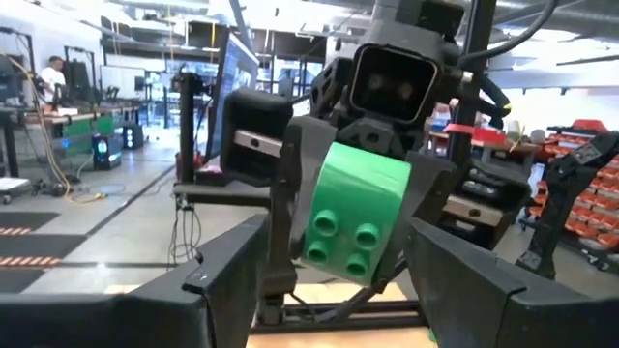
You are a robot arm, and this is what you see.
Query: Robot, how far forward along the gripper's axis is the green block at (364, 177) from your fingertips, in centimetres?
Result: 1.4 centimetres
